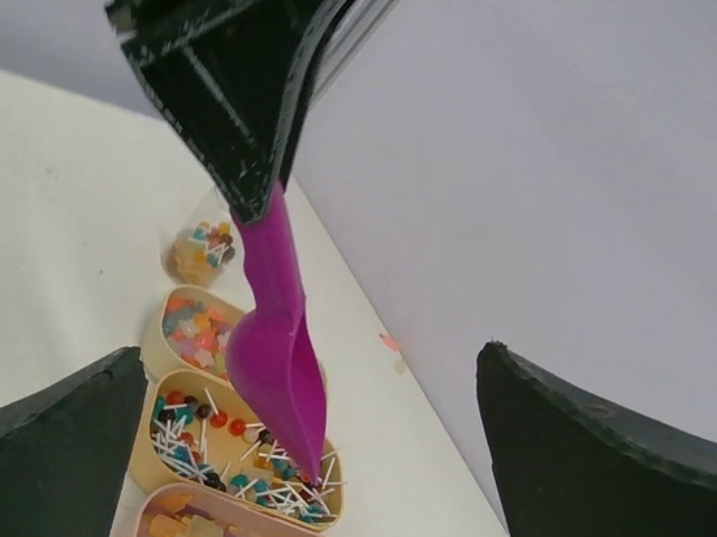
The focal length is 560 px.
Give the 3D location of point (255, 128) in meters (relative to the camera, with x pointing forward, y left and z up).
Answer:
(0.220, 0.041, 0.055)

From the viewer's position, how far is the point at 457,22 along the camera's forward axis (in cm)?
81.4

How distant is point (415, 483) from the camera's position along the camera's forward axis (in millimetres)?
643

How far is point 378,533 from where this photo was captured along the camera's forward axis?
0.547 m

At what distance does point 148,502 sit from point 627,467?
35.6 centimetres

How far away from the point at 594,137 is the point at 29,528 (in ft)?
2.341

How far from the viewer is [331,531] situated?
505mm

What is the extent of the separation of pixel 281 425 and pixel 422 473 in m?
0.413

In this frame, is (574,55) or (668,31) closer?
(668,31)

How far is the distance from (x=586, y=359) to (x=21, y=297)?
58.9 cm

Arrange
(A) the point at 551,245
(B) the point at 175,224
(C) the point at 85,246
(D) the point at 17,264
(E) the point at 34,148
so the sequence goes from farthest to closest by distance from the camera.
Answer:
1. (A) the point at 551,245
2. (B) the point at 175,224
3. (E) the point at 34,148
4. (C) the point at 85,246
5. (D) the point at 17,264

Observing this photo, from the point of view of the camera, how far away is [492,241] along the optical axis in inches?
29.48

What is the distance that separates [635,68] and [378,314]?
0.446m

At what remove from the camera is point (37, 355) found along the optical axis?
415 millimetres

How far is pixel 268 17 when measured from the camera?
0.197 meters

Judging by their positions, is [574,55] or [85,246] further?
[574,55]

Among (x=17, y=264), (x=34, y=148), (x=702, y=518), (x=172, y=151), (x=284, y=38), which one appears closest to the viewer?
(x=702, y=518)

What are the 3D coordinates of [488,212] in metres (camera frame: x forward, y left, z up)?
(0.756, -0.169, 0.073)

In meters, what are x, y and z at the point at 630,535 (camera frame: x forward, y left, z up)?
(0.080, -0.038, -0.038)

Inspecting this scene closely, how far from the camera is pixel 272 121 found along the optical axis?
0.717 ft

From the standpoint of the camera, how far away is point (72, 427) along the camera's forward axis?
0.098 m

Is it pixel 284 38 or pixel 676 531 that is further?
pixel 284 38

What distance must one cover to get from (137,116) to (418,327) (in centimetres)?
48.6
